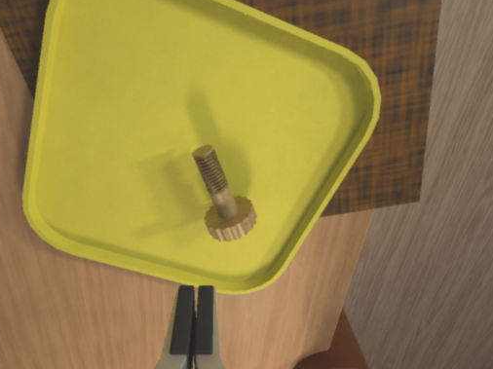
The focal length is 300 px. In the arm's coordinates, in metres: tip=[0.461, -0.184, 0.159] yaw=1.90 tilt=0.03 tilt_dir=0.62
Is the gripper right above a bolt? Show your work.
Bolt: at (228, 212)
Spot straight below the gripper: (204, 180)
Offset right in the picture ≈ 0.017 m
Offset up in the picture ≈ -0.011 m
Picture right, in the arm's axes = (cos(yaw), sin(yaw)) = (cos(1.90), sin(1.90)) = (-0.323, 0.946)
Picture up, in the arm's axes = (-sin(yaw), cos(yaw)) = (-0.946, -0.323)
Move = offset right * picture right + offset up * picture up = 0.017 * (-0.323, 0.946) + (-0.011) * (-0.946, -0.323) = (0.005, 0.020) m
Target = tip + move = (0.461, -0.184) + (0.005, 0.020) = (0.466, -0.164) m
Distance to move = sqrt(0.005^2 + 0.020^2) = 0.021 m
Lined up (within 0.02 m)? 0.021 >= 0.02, so no
